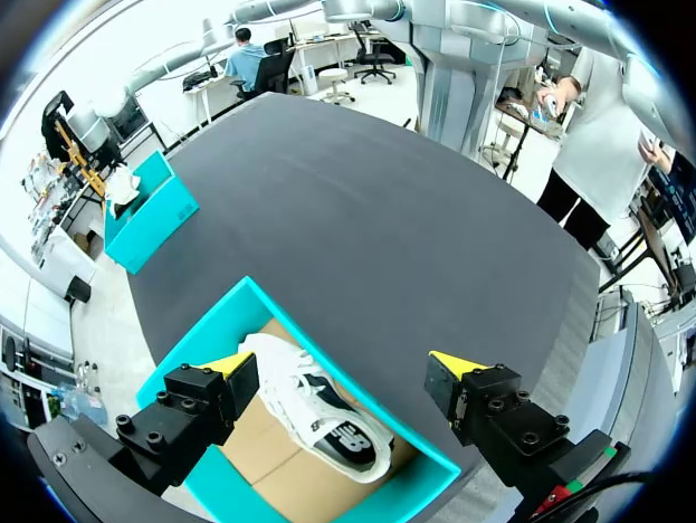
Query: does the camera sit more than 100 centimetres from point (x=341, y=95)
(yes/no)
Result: yes
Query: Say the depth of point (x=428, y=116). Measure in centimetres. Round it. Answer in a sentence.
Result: Measured from the camera, point (x=428, y=116) is 85 centimetres away.
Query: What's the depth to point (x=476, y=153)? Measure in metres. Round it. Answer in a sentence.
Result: Point (x=476, y=153) has a depth from the camera of 0.96 metres.
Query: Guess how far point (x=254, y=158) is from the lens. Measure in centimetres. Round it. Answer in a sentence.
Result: Point (x=254, y=158) is at a depth of 67 centimetres.
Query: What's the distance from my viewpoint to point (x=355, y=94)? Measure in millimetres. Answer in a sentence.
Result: The camera is separated from point (x=355, y=94) by 2527 millimetres.
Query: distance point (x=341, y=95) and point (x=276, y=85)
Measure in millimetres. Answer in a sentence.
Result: The actual distance between point (x=341, y=95) and point (x=276, y=85) is close to 847 millimetres.
